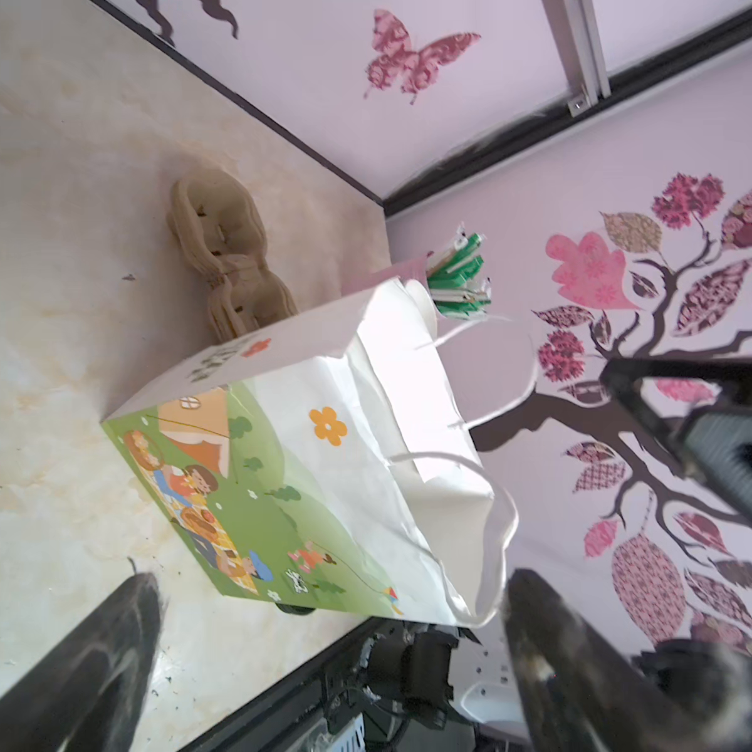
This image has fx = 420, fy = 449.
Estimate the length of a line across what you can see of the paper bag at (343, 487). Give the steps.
Real size ≈ 27.9 cm
Opposite edges: (190, 549), (470, 436)
Apparent size = √((470 − 190)² + (549 − 436)²) = 302 px
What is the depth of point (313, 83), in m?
0.667
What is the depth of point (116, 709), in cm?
8.0
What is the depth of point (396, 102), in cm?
73.5
